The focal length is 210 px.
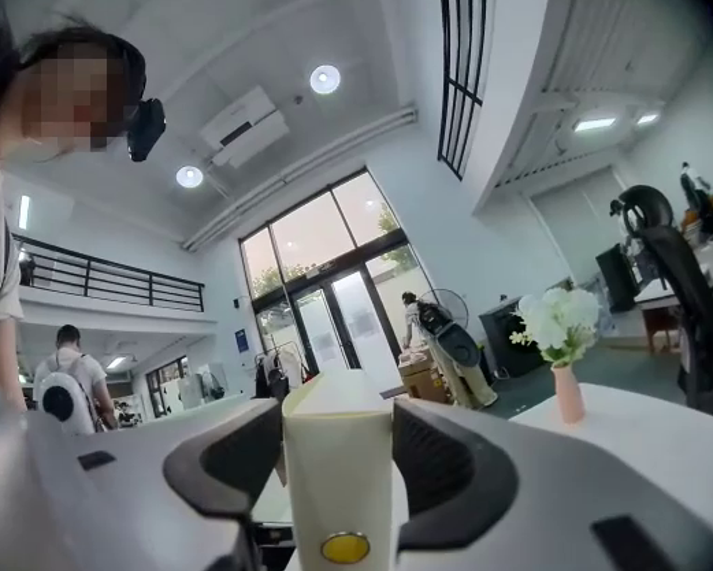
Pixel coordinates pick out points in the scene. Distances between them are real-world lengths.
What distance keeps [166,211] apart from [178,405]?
521.7 cm

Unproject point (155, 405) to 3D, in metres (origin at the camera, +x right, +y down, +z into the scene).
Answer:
(-6.206, 3.754, 4.033)

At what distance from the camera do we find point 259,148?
333.2 centimetres

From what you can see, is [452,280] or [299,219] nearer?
[452,280]

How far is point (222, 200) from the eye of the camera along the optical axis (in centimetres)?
433.6

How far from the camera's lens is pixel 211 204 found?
4461 mm

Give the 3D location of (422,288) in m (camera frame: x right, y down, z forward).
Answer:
(1.113, 0.041, 3.433)

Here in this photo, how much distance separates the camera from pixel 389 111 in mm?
3670

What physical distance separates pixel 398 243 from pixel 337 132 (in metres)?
2.815

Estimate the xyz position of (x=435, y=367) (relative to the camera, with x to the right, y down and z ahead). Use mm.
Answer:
(1012, 1019, 2415)

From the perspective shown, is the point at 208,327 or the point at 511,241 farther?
the point at 208,327

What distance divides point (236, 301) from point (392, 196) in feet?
12.368

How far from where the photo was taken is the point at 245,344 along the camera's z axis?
3649mm

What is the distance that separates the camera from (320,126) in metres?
3.723

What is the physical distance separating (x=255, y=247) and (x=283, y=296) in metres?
1.567

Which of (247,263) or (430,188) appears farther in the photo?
(247,263)

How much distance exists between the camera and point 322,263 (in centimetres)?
391.3

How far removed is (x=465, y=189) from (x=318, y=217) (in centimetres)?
284.6

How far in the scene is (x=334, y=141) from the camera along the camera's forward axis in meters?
3.566

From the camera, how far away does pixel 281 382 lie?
2499 millimetres

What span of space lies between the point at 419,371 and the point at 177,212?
246.98 inches
